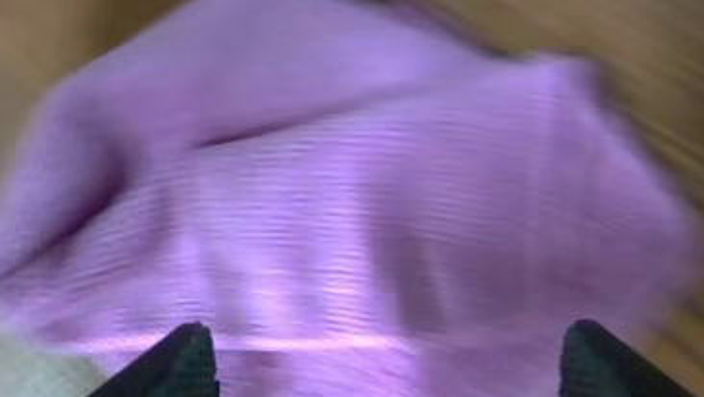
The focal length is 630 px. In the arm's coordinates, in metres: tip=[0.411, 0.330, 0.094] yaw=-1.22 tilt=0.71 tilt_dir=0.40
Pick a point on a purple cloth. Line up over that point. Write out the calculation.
Purple cloth: at (349, 187)
Spot straight below the gripper: (389, 352)
Offset right in the image ≈ -0.011 m
Offset up in the image ≈ 0.041 m
Image right, in the arm's axes = (cos(yaw), sin(yaw)) = (cos(-1.22), sin(-1.22)) = (0.344, -0.939)
Image up, in the arm's axes = (-sin(yaw), cos(yaw)) = (0.939, 0.344)
Move = offset right × image right + offset up × image up = -0.011 × (0.344, -0.939) + 0.041 × (0.939, 0.344) = (0.035, 0.024) m
Goal = tip + move = (0.411, 0.330) + (0.035, 0.024) = (0.446, 0.354) m
Length of the move = √(0.035² + 0.024²) = 0.042 m
Lined up to begin with (within 0.02 m)? 0.042 ≥ 0.02, so no
